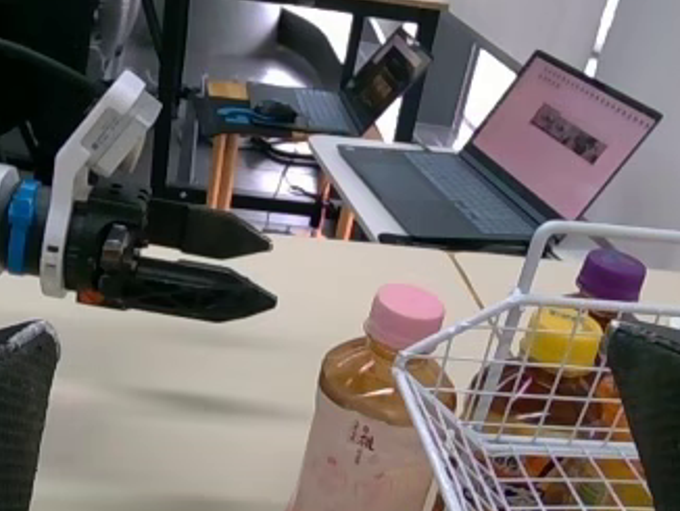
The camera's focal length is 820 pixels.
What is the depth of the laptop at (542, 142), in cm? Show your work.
Real size ≈ 38.5 cm
Edge pixels: (392, 215), (630, 100)
Size in pixels = √((630 - 392)² + (215 - 100)²) = 264 px
Distance = focal length · real size / size in pixels = 820 · 38.5 / 264 = 119.6 cm
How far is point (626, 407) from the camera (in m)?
0.100
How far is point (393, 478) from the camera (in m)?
0.342
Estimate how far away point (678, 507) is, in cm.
8.7
